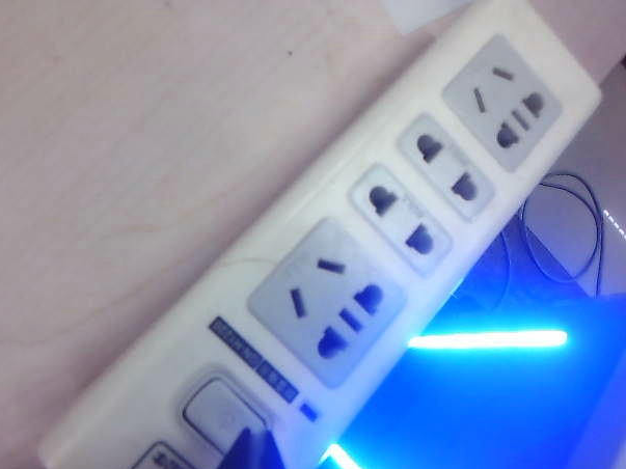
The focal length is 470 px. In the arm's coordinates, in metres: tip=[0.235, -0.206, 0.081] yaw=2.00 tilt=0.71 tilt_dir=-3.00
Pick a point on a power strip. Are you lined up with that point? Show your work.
Power strip: at (295, 326)
Going straight down, the gripper lands at: (243, 418)
Offset right in the picture: about 0.012 m
Offset up in the picture: about 0.022 m
Picture right, in the arm's axes = (cos(yaw), sin(yaw)) = (cos(2.00), sin(2.00)) = (-0.416, 0.909)
Picture up, in the arm's axes = (-sin(yaw), cos(yaw)) = (-0.909, -0.416)
Move = offset right * picture right + offset up * picture up = 0.012 * (-0.416, 0.909) + 0.022 * (-0.909, -0.416) = (-0.025, 0.002) m
Target = tip + move = (0.235, -0.206) + (-0.025, 0.002) = (0.210, -0.204) m
Distance to move = sqrt((-0.025)^2 + 0.002^2) = 0.025 m
Lined up (within 0.02 m)? 0.025 >= 0.02, so no
